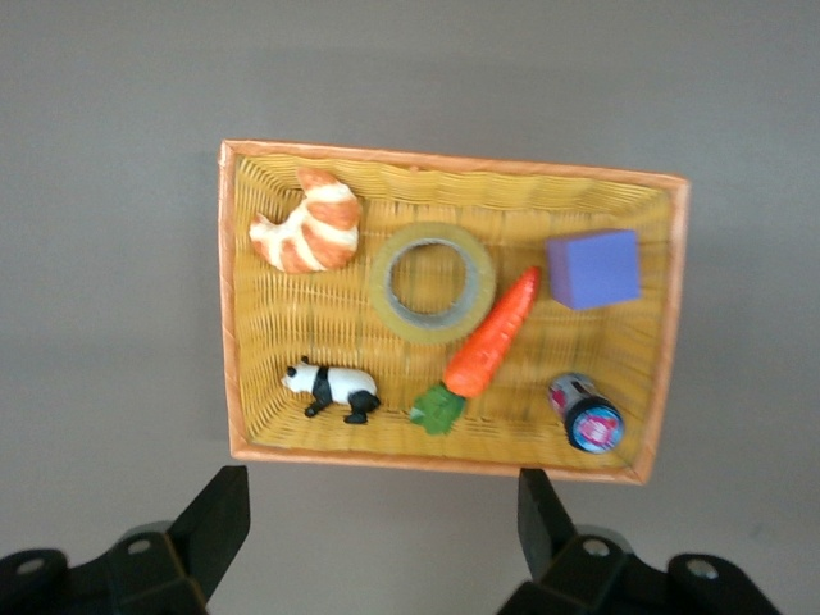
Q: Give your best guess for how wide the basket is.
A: 27.8 cm
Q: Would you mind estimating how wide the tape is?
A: 11.0 cm
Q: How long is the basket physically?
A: 39.9 cm
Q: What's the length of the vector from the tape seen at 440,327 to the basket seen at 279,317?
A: 16.1 cm
